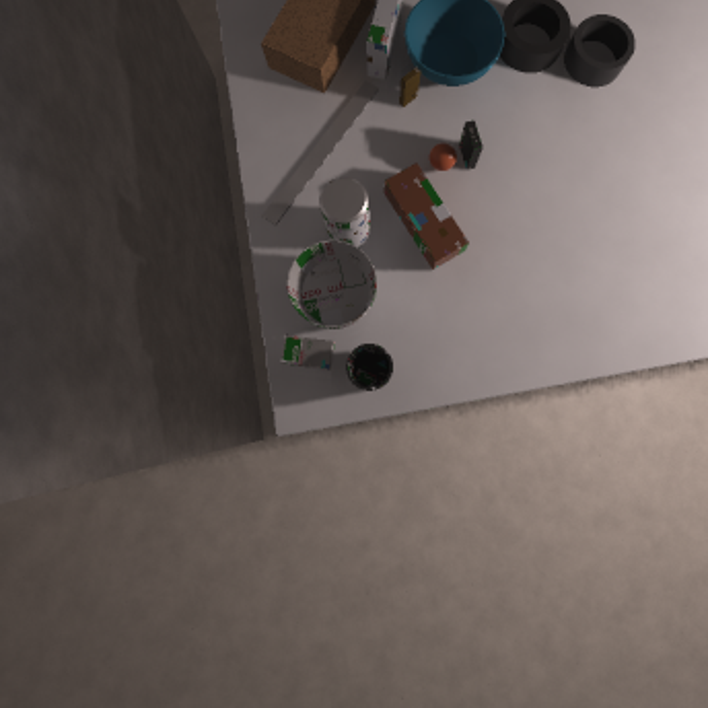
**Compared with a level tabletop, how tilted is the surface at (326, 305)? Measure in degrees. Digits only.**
0

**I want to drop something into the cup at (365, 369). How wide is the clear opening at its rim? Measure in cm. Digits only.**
5.7

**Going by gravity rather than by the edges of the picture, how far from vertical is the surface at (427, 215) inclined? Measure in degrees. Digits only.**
90

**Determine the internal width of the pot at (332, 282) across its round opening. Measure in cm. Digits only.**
12.3

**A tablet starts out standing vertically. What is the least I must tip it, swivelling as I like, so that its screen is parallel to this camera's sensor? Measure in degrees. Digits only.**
83

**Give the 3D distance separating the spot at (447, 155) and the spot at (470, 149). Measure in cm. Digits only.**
3.5

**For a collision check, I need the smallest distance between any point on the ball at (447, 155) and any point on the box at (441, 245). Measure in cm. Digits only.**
2.6

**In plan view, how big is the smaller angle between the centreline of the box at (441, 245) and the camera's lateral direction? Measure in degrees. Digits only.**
59

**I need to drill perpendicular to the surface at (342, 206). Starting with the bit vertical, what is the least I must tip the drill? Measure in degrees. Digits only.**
1

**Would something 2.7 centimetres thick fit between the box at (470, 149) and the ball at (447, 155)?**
no

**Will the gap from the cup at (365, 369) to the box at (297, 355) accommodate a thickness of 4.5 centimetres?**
no

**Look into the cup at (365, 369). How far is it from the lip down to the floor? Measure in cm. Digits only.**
4.9

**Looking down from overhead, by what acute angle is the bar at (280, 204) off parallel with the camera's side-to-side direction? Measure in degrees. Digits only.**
55

